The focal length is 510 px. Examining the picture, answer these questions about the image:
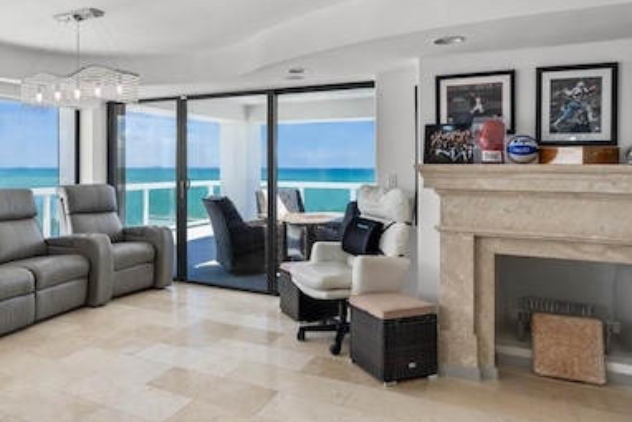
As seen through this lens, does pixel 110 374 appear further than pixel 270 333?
No

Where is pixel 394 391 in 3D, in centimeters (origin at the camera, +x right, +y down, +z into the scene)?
(45, 106, 326)

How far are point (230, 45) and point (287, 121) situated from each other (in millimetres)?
1062

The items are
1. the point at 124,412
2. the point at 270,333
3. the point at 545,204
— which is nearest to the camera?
the point at 124,412

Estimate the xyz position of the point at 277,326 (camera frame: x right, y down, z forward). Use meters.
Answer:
(-0.34, 0.94, 4.34)

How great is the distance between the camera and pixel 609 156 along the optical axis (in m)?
3.29

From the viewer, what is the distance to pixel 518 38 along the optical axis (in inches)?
128

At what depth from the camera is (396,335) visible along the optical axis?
331 centimetres

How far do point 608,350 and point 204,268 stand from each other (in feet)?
12.9

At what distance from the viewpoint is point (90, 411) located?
9.08ft

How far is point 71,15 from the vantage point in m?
3.37

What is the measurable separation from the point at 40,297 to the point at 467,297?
3340 mm

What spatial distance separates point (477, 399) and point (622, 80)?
215 centimetres

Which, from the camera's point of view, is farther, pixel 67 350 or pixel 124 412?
pixel 67 350

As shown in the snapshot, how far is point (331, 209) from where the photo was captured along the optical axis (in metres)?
5.38

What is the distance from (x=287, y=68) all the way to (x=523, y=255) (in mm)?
2236

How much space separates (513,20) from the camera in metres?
2.86

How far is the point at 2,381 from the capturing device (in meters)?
3.08

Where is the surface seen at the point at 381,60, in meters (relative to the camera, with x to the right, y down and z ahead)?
(0.49, -1.15, 3.90)

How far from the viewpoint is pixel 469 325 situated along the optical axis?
11.5ft

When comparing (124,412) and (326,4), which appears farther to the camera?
(326,4)

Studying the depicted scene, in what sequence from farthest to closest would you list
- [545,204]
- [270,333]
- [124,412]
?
[270,333], [545,204], [124,412]

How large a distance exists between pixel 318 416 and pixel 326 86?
10.3ft
